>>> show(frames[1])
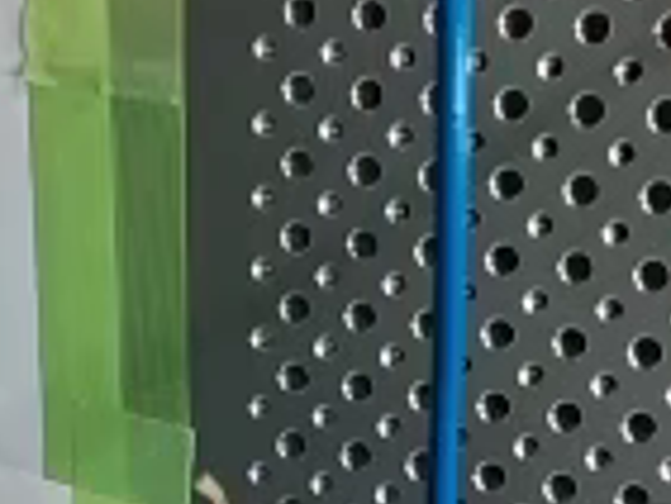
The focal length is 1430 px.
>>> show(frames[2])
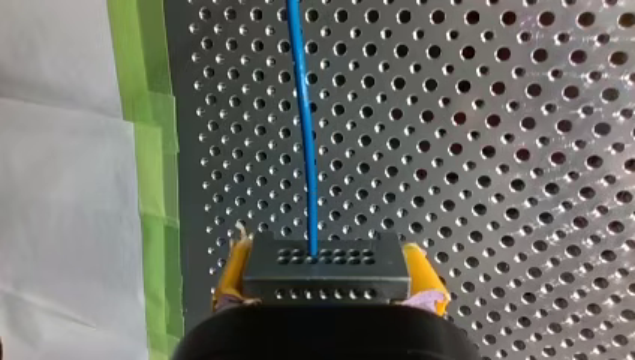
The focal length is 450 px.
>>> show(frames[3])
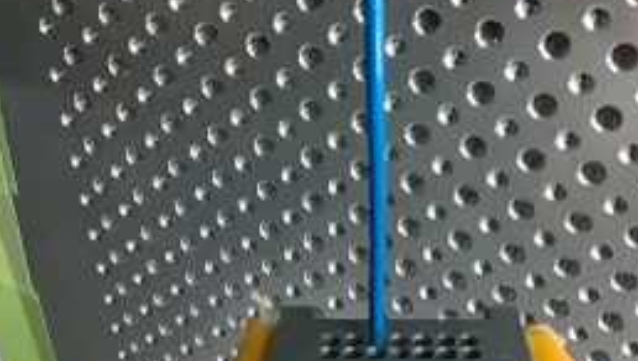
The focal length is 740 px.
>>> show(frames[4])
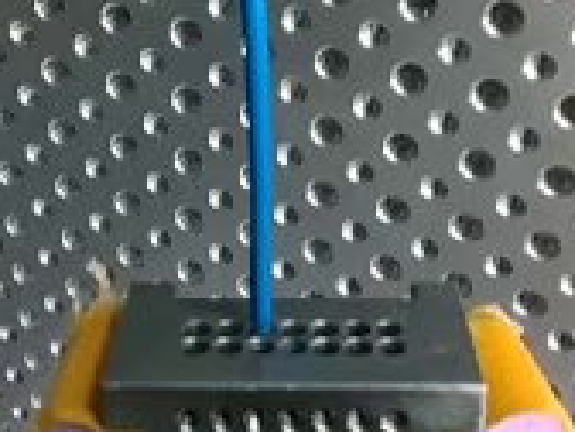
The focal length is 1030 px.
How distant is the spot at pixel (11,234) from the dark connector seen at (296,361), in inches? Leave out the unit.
9.6
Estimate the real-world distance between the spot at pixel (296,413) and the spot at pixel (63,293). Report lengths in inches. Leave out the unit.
9.8
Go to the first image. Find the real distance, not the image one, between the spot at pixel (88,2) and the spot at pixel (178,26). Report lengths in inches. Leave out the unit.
1.1
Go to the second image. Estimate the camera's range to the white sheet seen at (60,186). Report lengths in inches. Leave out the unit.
17.0
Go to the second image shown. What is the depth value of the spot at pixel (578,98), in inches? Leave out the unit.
10.4
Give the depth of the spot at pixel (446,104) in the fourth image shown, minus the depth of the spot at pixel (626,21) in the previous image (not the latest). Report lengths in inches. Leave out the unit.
1.7
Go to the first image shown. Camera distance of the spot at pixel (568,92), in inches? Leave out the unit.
14.2
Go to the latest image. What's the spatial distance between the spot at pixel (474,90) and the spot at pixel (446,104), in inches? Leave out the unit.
0.3
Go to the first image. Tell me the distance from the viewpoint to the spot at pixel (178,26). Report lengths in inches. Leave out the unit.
15.9
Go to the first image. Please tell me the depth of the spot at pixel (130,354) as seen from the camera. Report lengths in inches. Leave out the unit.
16.8
